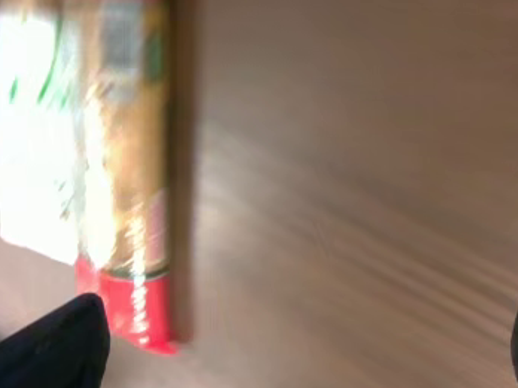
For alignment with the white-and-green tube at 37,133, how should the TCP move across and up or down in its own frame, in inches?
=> Left: 7.8 inches, down: 2.6 inches
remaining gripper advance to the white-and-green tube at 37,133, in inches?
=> 9.7 inches
